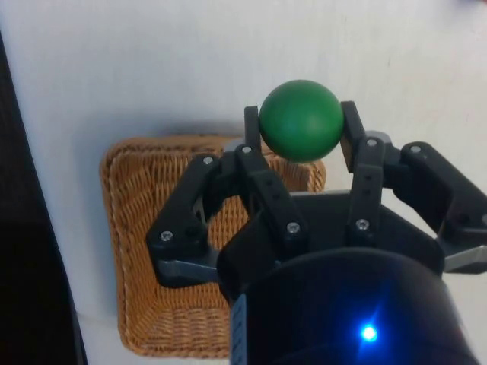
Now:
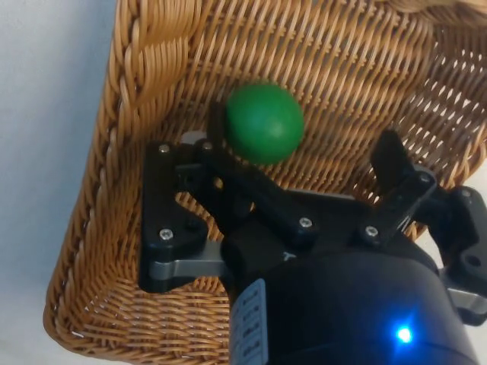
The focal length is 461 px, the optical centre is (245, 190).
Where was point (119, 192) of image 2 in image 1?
[137, 268]
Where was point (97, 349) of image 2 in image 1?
[155, 352]
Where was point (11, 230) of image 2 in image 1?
[98, 293]
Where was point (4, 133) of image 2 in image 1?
[79, 246]
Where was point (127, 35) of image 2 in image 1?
[111, 207]
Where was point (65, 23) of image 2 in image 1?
[91, 191]
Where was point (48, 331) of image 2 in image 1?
[126, 347]
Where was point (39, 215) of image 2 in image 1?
[109, 282]
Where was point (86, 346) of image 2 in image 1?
[149, 351]
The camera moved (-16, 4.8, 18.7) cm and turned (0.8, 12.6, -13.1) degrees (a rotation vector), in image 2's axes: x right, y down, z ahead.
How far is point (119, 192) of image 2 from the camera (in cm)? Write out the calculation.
Match in image 1: (137, 268)
Lens distortion: small
With the camera's turn undone = (137, 268) rotated by (-0.8, -12.6, 13.1) degrees = (5, 240)
Shift in x = 5 - 119 = -114 px
Pixels from centre = 5 - 245 = -240 px
Depth = (focal length * move right - pixels from centre * move ahead) / shift = (461 * (-16) - (-240) * 18.7) / (-114) = (-7376 - (-4488)) / (-114) = -2888 / (-114) = 25.3 cm
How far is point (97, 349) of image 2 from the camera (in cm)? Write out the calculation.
Match in image 1: (155, 352)
Lens distortion: small
With the camera's turn undone = (155, 352) rotated by (-0.8, -12.6, 13.1) degrees = (4, 334)
Shift in x = 4 - 97 = -93 px
Pixels from centre = 4 - 245 = -241 px
Depth = (focal length * move right - pixels from centre * move ahead) / shift = (461 * (-16) - (-241) * 18.7) / (-93) = (-7376 - (-4506.7)) / (-93) = -2869.3 / (-93) = 30.9 cm
